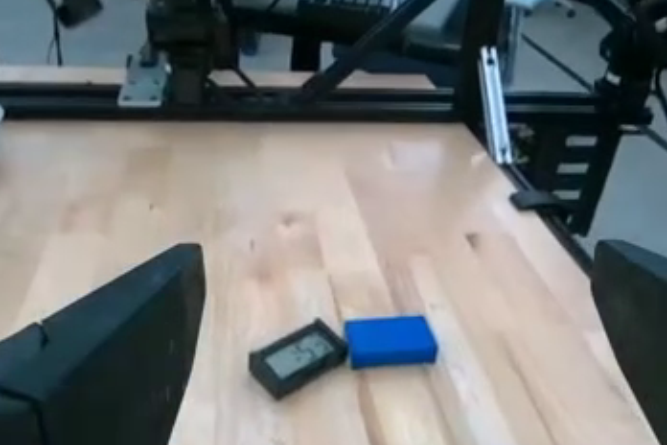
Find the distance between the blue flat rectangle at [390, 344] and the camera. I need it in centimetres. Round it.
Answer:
44cm
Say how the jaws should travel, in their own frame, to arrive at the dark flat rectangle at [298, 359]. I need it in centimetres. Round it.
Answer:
left 4cm, down 22cm and forward 25cm
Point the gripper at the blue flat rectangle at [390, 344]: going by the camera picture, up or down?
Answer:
down
